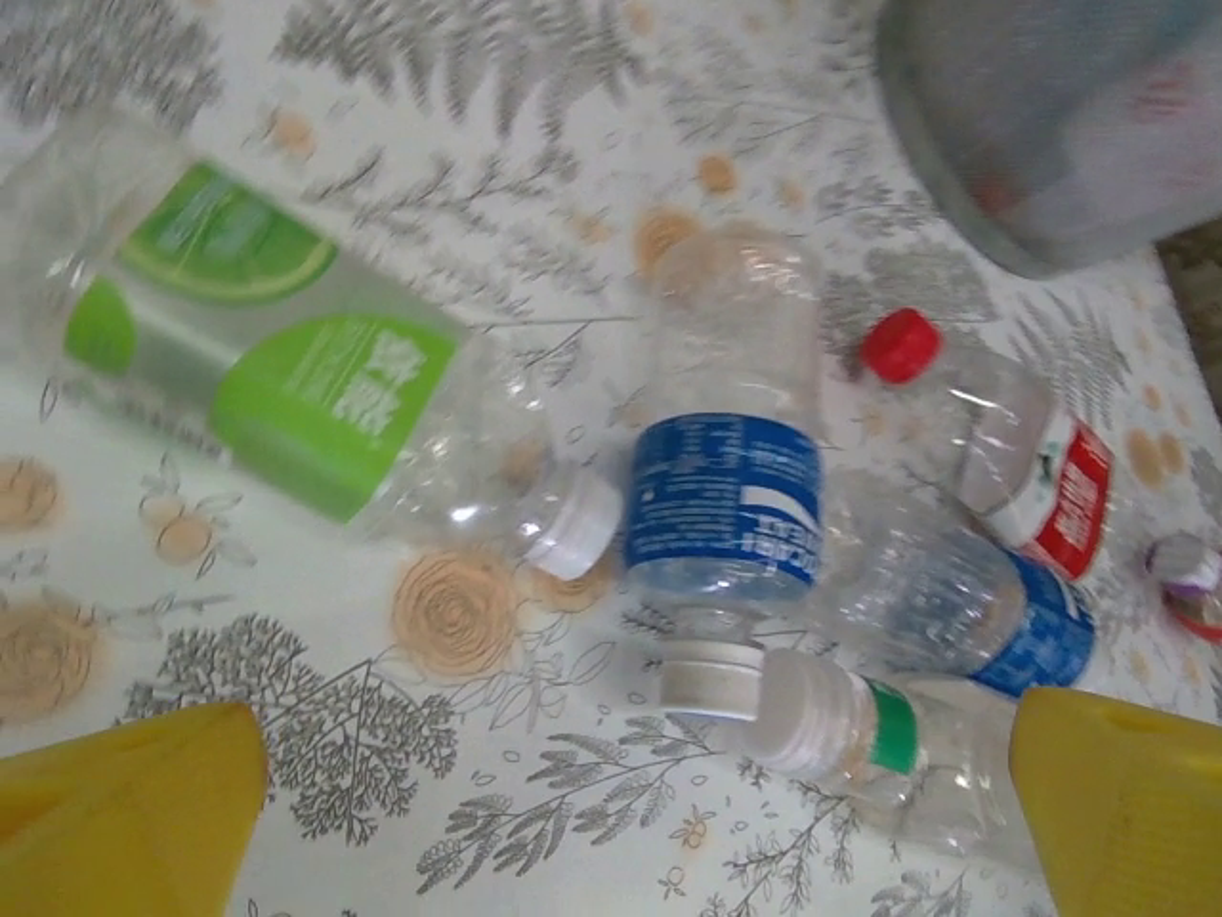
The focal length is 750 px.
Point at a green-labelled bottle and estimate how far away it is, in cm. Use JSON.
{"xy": [287, 363], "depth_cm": 16.6}
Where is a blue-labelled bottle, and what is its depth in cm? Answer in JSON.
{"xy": [726, 497], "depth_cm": 21.9}
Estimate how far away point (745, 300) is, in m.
0.246
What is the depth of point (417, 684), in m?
0.217
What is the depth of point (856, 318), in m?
0.365
